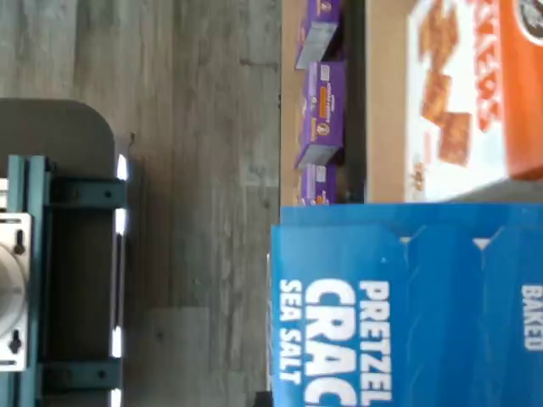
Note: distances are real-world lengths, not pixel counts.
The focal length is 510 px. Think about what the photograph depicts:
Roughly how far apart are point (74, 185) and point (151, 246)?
0.37m

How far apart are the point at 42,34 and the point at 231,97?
0.41 meters

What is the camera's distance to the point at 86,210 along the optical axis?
70.5 centimetres

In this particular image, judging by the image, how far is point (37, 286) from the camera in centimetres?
63.4

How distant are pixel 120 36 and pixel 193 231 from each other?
44.1 cm

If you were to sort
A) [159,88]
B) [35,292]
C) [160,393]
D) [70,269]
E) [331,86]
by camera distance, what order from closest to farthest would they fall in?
[35,292]
[70,269]
[331,86]
[160,393]
[159,88]

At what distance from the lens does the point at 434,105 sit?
29.6cm

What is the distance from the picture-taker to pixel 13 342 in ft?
2.03

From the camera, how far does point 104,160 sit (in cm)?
71.7

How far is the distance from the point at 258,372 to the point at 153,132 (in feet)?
1.75

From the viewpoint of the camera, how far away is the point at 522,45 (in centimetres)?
20.5

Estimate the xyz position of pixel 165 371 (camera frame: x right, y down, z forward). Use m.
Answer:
(-0.223, 0.311, 1.006)

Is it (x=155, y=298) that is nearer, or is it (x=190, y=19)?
(x=155, y=298)

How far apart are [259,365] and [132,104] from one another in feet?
1.94

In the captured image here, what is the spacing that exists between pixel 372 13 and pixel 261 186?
2.369ft

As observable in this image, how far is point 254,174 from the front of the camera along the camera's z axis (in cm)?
107.4

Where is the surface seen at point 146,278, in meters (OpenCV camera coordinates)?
(-0.265, 0.132, 1.026)

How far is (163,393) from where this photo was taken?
1001 millimetres

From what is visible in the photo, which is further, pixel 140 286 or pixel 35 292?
pixel 140 286

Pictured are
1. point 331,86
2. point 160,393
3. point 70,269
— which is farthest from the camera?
point 160,393

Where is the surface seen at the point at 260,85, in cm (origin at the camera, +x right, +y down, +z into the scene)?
(-3.8, -27.4, 110.0)

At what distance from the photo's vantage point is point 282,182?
1012 millimetres
